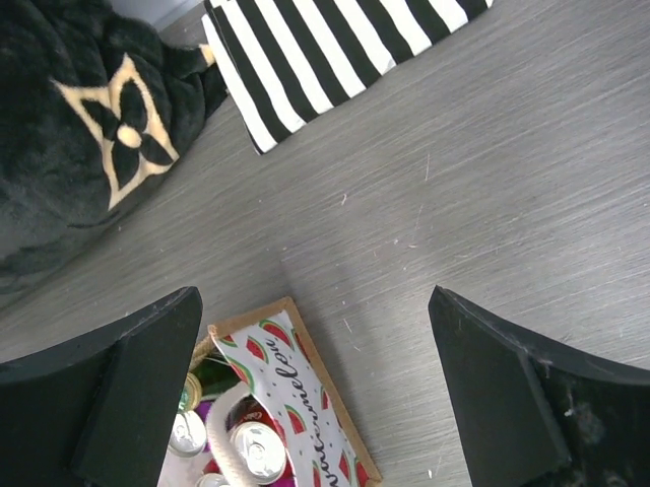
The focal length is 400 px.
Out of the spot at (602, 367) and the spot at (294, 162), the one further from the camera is the spot at (294, 162).
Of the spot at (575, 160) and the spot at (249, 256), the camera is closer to the spot at (575, 160).
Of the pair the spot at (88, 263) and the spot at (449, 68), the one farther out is the spot at (88, 263).
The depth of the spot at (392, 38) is 39.9 cm.
